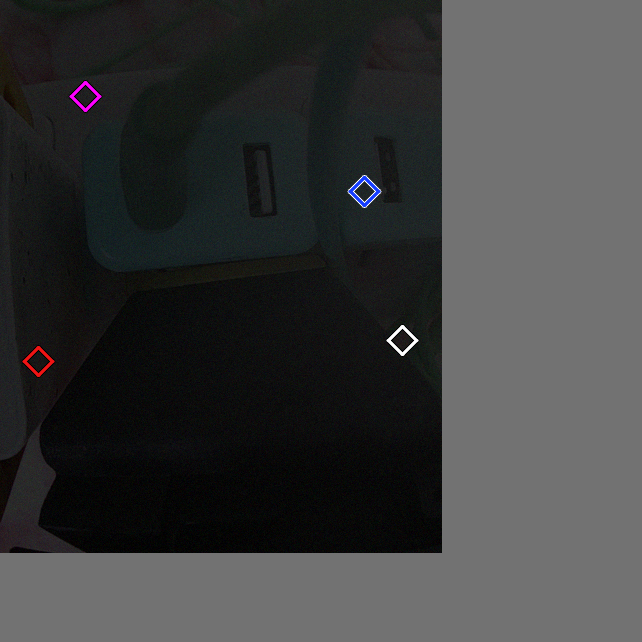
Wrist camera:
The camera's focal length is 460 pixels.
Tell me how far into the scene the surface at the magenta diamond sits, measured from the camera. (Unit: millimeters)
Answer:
The camera is 115 millimetres from the surface at the magenta diamond.
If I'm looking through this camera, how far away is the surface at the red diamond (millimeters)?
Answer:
I'd estimate 67 millimetres.
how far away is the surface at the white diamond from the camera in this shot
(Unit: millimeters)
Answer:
Somewhere near 149 millimetres.
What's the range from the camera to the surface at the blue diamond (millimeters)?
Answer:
Looks like 77 millimetres.
